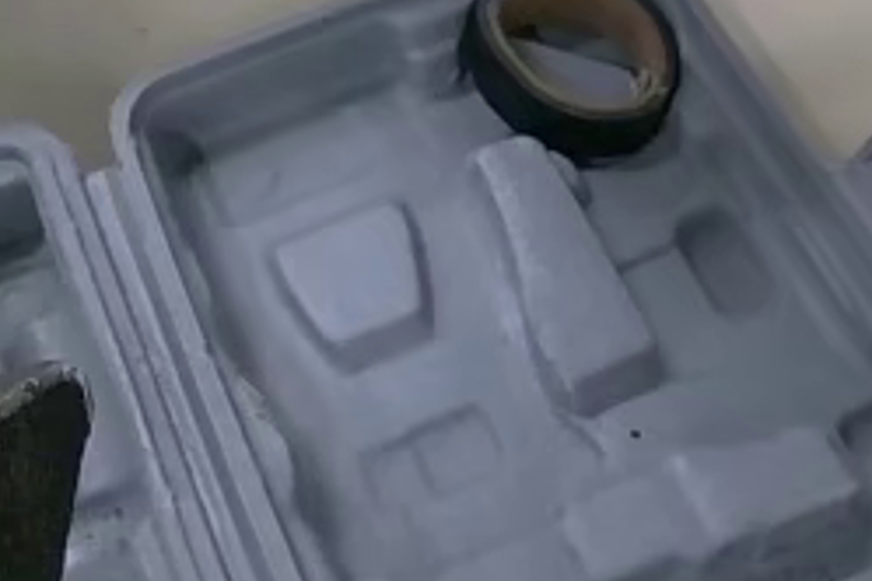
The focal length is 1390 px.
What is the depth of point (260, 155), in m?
0.279
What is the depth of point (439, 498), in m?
0.241
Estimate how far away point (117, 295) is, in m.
0.254
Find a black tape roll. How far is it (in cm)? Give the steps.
Pixel: (541, 1)
Opposite edges: (471, 8), (671, 108)
Size in pixels = √((671 - 471)² + (108 - 8)²) = 224 px
Actual size ≈ 4.5 cm
Distance from the camera = focal length × actual size / size in pixels = 1390 × 4.5 / 224 = 27.9 cm
